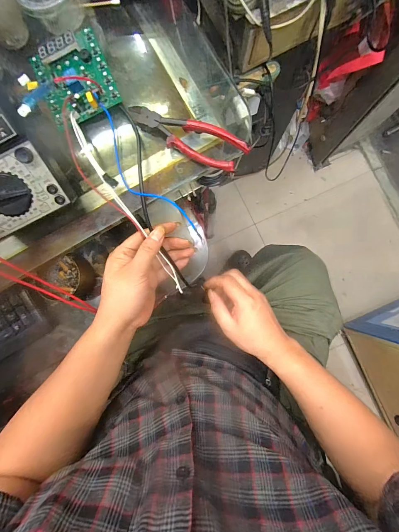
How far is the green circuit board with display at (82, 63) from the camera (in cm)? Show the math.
Edges: (53, 37), (88, 119)
True span across the line of sight ≈ 11.3 cm
Span in pixels = √((88 − 53)² + (119 − 37)²) = 89 px
Focal length ≈ 260 px
Depth = focal length × true span / span in pixels = 260 × 11.3 / 89 = 33.0 cm
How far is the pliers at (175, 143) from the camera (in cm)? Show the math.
Edges: (127, 108), (248, 153)
True span across the line of sight ≈ 15.7 cm
Span in pixels = √((248 − 127)² + (153 − 108)²) = 129 px
Depth = focal length × true span / span in pixels = 260 × 15.7 / 129 = 31.6 cm
